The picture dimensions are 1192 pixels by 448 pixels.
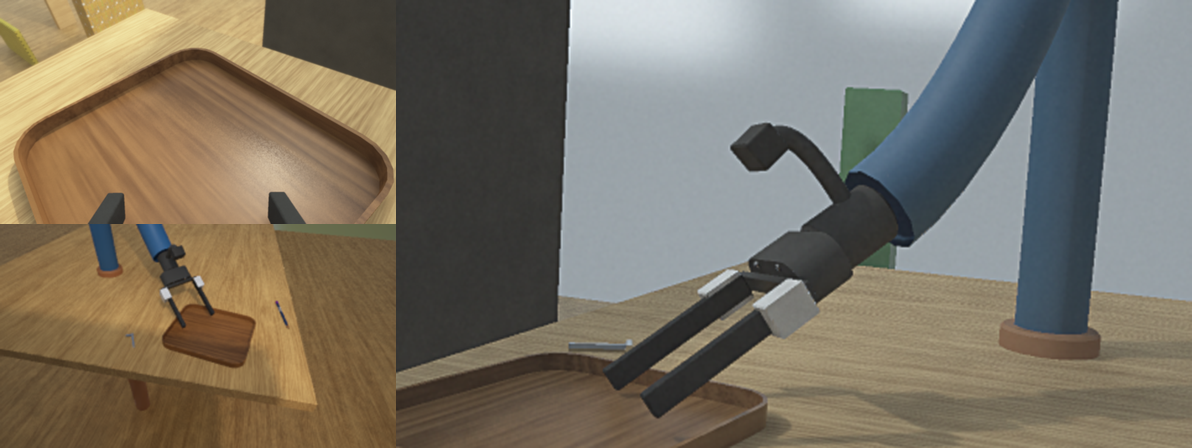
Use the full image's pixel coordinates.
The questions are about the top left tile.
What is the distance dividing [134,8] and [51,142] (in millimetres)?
1553

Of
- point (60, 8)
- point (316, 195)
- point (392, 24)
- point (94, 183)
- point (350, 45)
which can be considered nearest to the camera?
point (316, 195)

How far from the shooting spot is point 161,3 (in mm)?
2634

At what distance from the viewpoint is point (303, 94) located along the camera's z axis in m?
0.233

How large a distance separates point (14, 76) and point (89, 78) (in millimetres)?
91

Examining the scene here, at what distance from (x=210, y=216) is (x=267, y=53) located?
0.183 m

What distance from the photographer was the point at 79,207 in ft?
0.570

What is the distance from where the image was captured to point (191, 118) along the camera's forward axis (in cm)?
22.1

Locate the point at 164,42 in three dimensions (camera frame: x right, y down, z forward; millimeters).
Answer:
(-40, -82, 319)

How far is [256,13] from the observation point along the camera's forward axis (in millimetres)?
2297

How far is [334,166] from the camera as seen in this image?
6.96 inches

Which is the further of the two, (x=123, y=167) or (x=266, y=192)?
(x=123, y=167)

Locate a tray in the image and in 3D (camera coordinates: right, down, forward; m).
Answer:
(198, 151), at (0.001, 0.028, 0.196)

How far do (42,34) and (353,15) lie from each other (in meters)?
2.568

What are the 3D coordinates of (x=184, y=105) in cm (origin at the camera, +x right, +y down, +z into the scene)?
(-1.1, -0.6, 23.3)

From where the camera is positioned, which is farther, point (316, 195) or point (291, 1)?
point (291, 1)

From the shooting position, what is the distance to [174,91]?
0.248 meters

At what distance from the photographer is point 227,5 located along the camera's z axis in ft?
8.088
